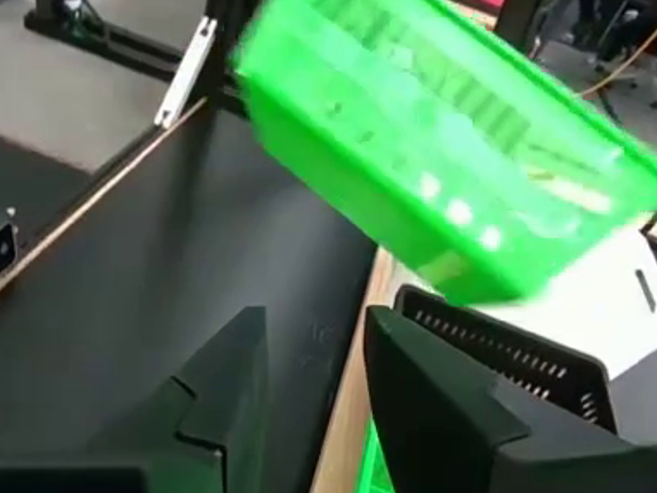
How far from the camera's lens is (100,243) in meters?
0.492

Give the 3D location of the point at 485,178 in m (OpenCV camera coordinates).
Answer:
(0.049, -0.021, 0.183)

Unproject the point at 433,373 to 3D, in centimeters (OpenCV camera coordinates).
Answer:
(1.4, 1.7, 7.9)

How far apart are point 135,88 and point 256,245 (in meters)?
1.971

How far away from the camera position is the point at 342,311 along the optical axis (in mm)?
527

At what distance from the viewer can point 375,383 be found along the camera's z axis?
100mm

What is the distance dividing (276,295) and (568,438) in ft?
1.503

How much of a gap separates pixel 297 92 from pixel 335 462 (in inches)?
10.08

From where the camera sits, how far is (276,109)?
0.189 meters

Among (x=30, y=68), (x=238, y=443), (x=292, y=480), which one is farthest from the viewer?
(x=30, y=68)

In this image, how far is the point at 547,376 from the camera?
1.392 ft

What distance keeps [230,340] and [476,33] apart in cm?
13.6

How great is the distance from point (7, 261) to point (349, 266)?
0.318m

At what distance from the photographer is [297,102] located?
18.2 cm

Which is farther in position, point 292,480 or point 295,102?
point 292,480

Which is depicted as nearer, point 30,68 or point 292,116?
point 292,116

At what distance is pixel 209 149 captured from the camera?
671 millimetres

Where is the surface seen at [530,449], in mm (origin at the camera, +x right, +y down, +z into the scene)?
(21, 21, 62)

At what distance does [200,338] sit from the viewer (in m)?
0.449

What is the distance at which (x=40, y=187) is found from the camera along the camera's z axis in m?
1.638

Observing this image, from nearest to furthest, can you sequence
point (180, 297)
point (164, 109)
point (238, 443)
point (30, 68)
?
point (238, 443)
point (180, 297)
point (164, 109)
point (30, 68)

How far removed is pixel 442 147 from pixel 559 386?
1.005 ft

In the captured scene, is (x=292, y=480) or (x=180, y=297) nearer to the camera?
(x=292, y=480)
